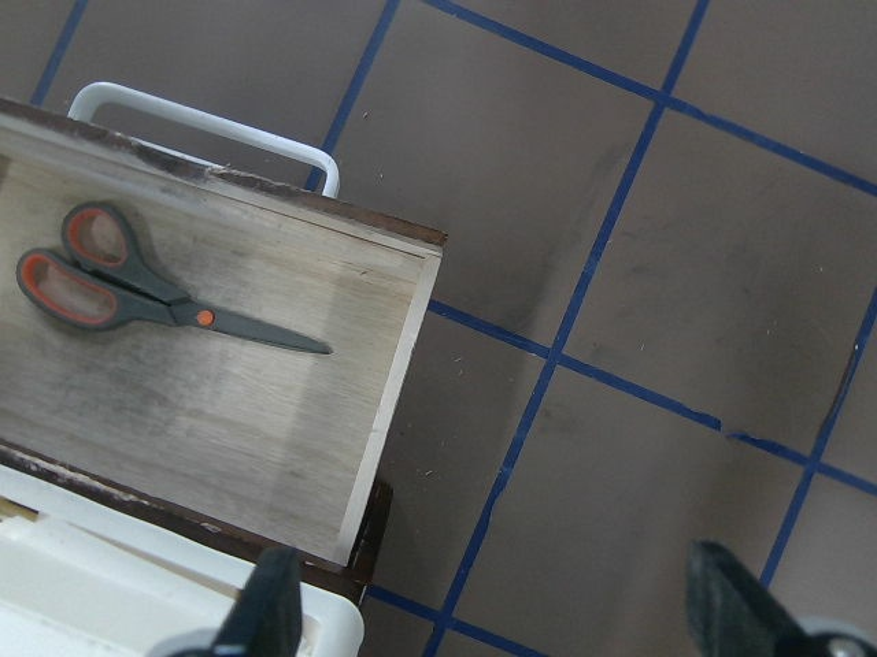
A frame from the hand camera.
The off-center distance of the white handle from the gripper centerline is 8.8 inches to the left.
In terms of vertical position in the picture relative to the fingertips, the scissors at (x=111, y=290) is further up.
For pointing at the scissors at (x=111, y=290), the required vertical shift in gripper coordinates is up.
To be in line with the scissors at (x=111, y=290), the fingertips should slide 8.7 inches to the left.
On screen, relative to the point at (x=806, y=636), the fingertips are higher.
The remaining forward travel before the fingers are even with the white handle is 9.5 inches.
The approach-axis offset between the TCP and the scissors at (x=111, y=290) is 9.6 inches.
